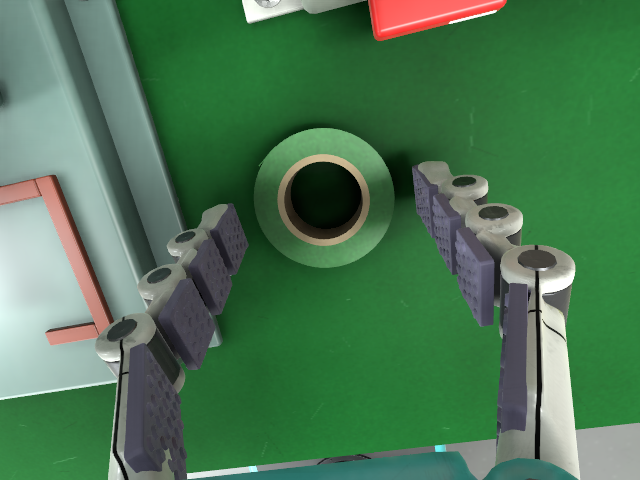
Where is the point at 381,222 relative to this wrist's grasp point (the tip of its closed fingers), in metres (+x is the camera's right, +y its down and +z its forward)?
(0.025, -0.001, 0.014)

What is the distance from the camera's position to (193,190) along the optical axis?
0.608ft

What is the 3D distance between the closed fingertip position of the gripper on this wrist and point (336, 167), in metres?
0.040

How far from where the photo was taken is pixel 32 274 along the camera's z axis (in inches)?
7.09

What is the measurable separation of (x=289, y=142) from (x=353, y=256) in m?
0.058

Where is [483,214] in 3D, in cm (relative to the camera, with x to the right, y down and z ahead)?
(4.7, -0.7, 10.5)

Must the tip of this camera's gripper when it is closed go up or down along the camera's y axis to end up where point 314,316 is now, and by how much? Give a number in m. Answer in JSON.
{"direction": "down", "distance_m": 0.048}

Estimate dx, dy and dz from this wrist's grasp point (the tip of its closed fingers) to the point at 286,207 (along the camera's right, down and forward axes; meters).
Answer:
(-0.017, -0.008, 0.019)

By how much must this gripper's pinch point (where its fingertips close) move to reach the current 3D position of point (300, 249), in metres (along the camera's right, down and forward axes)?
(-0.011, 0.011, 0.020)

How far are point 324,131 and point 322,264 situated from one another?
59 millimetres

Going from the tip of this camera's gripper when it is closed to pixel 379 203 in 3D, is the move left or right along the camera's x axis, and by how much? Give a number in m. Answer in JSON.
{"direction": "right", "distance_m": 0.024}

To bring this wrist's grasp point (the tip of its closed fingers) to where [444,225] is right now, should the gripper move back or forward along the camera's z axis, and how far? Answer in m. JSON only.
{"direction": "back", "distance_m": 0.031}

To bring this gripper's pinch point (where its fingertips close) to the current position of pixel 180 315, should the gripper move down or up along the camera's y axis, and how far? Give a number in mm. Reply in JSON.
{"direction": "down", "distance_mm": 28}

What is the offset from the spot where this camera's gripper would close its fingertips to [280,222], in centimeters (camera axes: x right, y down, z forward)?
(-2.0, -0.1, 1.8)

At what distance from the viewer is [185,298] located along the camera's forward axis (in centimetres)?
11.0

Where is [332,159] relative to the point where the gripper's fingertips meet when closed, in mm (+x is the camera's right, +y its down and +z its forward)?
(3, -28, 8)

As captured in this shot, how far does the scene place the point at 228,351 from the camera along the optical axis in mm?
210

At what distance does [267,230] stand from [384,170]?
0.058 metres

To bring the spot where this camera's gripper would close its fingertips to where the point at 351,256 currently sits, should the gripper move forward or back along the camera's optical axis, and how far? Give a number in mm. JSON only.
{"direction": "forward", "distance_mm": 20}

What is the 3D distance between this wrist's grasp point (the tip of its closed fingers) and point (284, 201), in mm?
26
